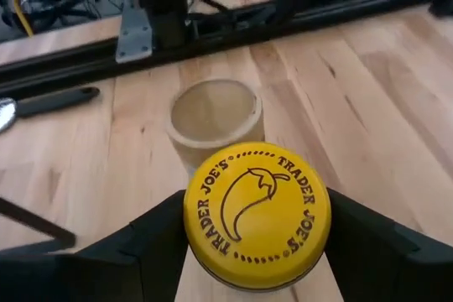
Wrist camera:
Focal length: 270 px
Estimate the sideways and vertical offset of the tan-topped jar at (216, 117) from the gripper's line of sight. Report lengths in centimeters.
About 1.9 cm to the left and 2.1 cm up.
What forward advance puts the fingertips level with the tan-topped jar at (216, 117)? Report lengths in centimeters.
Approximately 6.0 cm.
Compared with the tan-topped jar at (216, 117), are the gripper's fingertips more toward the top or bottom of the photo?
The gripper's fingertips are nearer the bottom of the photo than the tan-topped jar at (216, 117).
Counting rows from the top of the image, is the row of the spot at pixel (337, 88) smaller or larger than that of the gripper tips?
The row number is smaller for the spot at pixel (337, 88).
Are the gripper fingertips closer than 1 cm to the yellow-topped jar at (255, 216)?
No.
